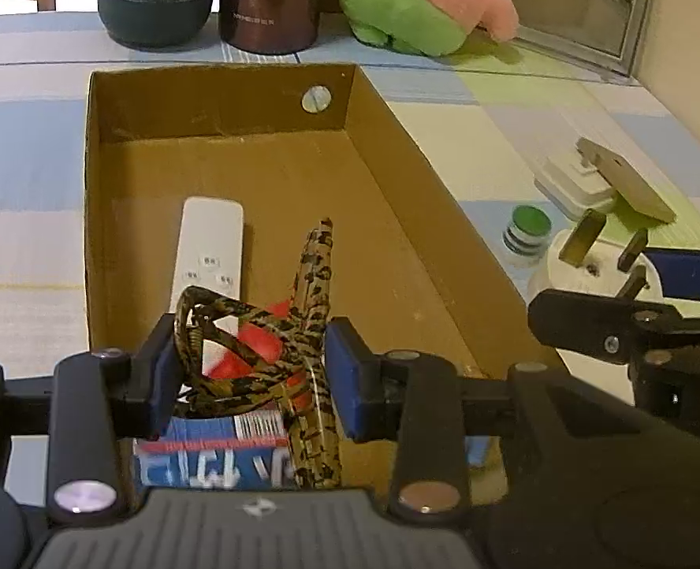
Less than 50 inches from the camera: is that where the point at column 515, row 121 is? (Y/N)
Y
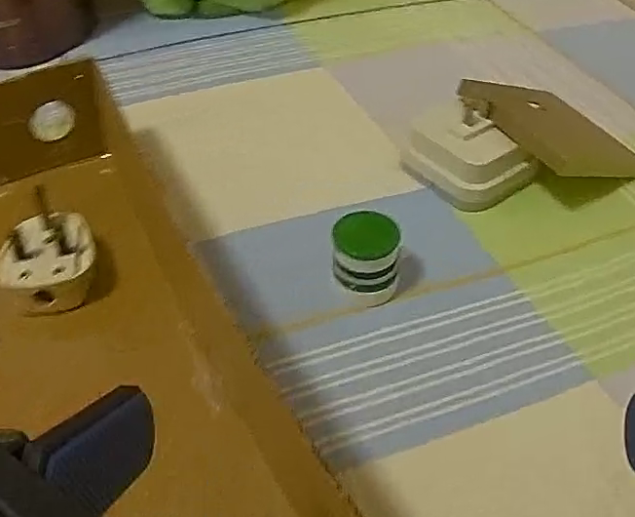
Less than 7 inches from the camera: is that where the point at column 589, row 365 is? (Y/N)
N
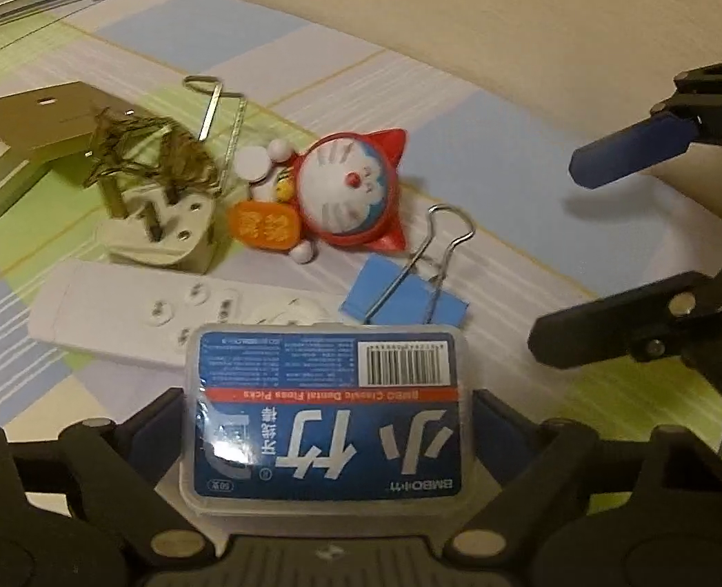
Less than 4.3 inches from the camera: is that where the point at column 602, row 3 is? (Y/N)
N
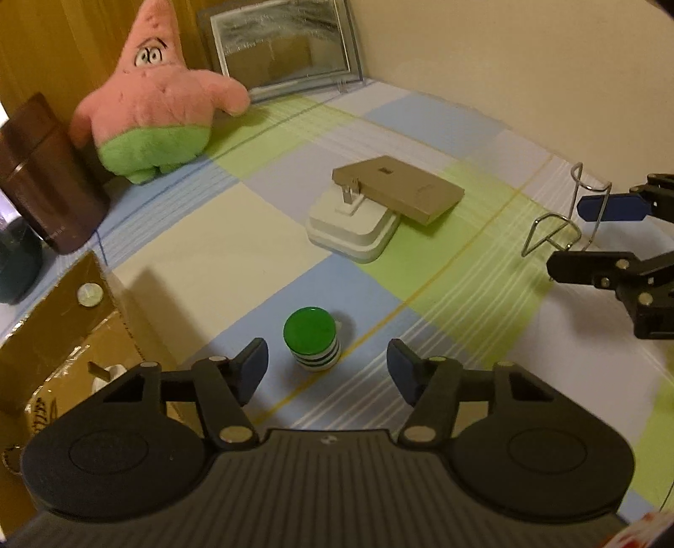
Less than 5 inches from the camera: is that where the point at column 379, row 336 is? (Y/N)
N
